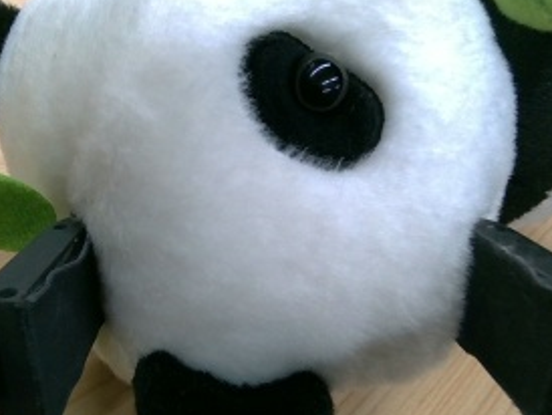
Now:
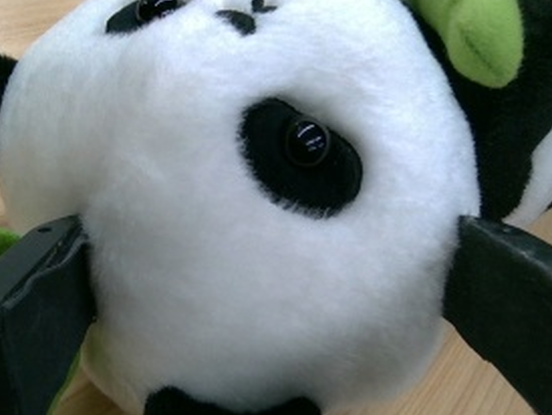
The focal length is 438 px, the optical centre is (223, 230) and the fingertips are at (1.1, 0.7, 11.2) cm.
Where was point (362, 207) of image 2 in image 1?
[381, 158]
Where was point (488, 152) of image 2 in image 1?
[533, 110]
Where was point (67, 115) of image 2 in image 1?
[59, 53]
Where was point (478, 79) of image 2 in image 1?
[527, 21]
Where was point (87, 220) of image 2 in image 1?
[76, 167]
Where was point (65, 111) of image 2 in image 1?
[57, 49]
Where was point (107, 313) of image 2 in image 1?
[102, 275]
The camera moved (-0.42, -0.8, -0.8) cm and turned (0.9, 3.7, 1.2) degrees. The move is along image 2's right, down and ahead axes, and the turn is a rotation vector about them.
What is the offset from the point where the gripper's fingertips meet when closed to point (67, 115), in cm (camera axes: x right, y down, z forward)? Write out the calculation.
Match in image 1: (59, 53)
Lens distortion: small
Without the rotation = (59, 53) rotated by (-0.9, -3.7, -1.2) degrees = (23, 60)
Shift in y = 60 - 115 = -55 px
Pixels from centre = 60 - 230 = -170 px
Depth = (focal length * move down - pixels from centre * move ahead) / shift = (438 * (-0.8) - (-170) * (-0.8)) / (-55) = (-350.4 - 136) / (-55) = -486.4 / (-55) = 8.8 cm
Right of the camera = (x - centre x) * depth / focal length = (67 - 223) * 8.8 / 438 = -3.1 cm
Down from the camera = (y - centre y) * depth / focal length = (115 - 230) * 8.8 / 438 = -2.3 cm
Offset = (right, down, depth) - fingertips = (-3.1, -2.3, 8.8) - (1.1, 0.7, 11.2) = (-4.2, -3.0, -2.4) cm
Is that point where the fingertips would close? no
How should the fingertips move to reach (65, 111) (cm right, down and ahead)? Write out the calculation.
Match in image 1: (57, 49)
Lens distortion: small
Without the rotation = (57, 49) rotated by (-0.9, -3.7, -1.2) degrees = (21, 56)
Shift in y = 56 - 111 = -55 px
Pixels from centre = 56 - 230 = -174 px
Depth = (focal length * move down - pixels from centre * move ahead) / shift = (438 * (-0.8) - (-174) * (-0.8)) / (-55) = (-350.4 - 139.2) / (-55) = -489.6 / (-55) = 8.9 cm
Right of the camera = (x - centre x) * depth / focal length = (65 - 223) * 8.9 / 438 = -3.2 cm
Down from the camera = (y - centre y) * depth / focal length = (111 - 230) * 8.9 / 438 = -2.4 cm
Offset = (right, down, depth) - fingertips = (-3.2, -2.4, 8.9) - (1.1, 0.7, 11.2) = (-4.3, -3.1, -2.3) cm
Is that point where the fingertips would close? no
